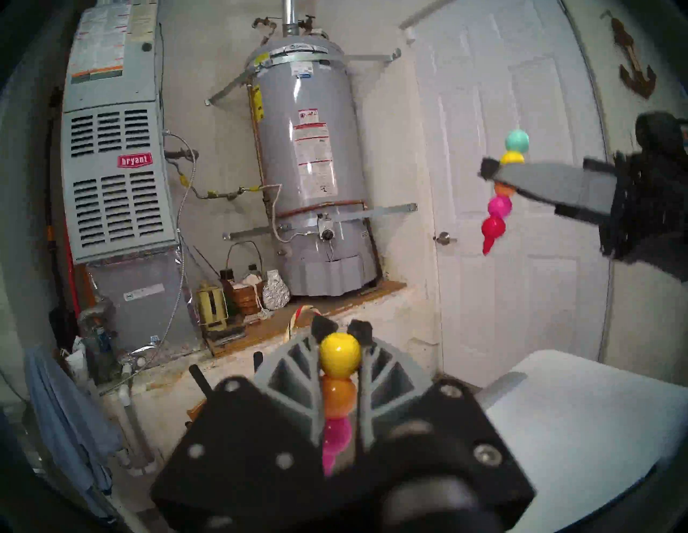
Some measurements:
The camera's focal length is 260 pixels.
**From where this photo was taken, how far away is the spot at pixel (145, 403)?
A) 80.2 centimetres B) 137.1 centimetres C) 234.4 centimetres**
A

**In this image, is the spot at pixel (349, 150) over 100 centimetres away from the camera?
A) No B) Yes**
B

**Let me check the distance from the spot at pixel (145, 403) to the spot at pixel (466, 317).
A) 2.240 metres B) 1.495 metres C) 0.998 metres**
B

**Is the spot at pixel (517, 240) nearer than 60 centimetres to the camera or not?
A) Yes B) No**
B

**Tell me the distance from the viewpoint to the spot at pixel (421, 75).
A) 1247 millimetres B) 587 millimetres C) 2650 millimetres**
A

